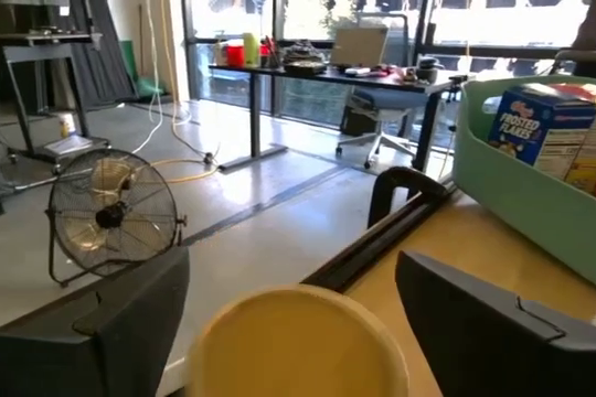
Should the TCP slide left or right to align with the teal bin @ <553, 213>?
Right.

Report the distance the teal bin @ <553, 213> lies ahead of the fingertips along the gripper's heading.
0.197 meters.

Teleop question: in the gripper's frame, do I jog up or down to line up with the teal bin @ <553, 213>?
Down.

